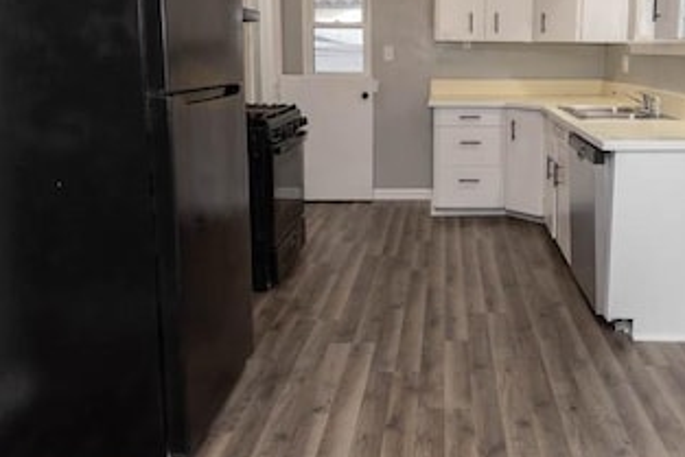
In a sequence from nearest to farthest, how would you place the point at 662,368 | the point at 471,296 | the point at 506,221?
1. the point at 662,368
2. the point at 471,296
3. the point at 506,221

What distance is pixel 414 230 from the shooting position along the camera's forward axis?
4.46 metres

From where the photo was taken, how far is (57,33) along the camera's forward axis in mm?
1791

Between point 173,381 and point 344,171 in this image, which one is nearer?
point 173,381

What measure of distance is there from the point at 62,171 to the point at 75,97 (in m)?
0.21

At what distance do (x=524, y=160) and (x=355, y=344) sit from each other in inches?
86.7

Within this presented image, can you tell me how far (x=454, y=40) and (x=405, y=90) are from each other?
601 mm

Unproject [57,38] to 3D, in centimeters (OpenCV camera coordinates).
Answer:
(-75, -53, 179)

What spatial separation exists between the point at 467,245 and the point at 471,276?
56 centimetres

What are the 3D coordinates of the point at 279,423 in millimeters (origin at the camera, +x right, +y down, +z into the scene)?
(-191, 651, 2338)

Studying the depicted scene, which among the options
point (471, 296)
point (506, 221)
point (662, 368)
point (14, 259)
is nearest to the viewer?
point (14, 259)

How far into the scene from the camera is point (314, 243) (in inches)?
170

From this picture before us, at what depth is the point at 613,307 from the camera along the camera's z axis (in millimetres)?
2681

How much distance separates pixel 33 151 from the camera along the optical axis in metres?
1.90

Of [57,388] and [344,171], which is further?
[344,171]

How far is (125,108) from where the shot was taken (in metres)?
1.82

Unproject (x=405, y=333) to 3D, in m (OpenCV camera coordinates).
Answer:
(0.31, 0.46, 2.93)

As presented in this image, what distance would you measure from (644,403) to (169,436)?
63.4 inches

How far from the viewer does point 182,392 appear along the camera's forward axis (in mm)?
2085

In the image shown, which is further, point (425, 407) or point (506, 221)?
point (506, 221)

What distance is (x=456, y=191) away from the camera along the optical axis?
15.3ft

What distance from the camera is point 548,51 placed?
4.77 m

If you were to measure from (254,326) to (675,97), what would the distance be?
2.54 m
